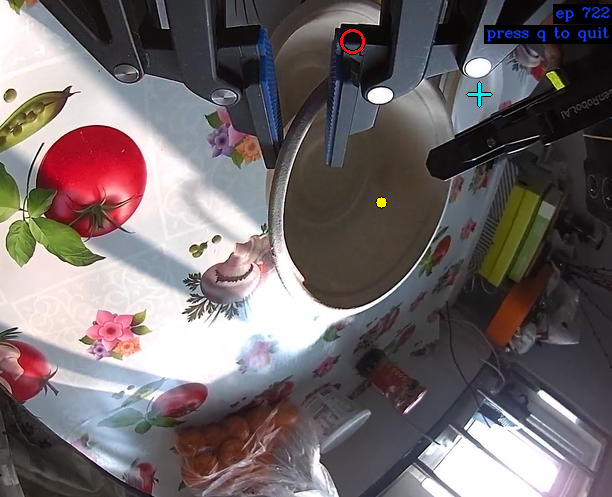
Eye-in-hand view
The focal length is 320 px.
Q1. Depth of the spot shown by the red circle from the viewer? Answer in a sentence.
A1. Looking through the camera, the spot shown by the red circle is about 63 millimeters away.

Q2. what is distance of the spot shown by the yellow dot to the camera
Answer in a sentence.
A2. The estimated depth of the spot shown by the yellow dot from the camera is 199 millimeters.

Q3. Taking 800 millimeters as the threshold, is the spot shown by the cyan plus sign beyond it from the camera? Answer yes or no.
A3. no

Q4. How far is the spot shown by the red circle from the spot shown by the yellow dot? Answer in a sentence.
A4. The estimated distance from the spot shown by the yellow dot to the spot shown by the red circle is 143 millimeters.

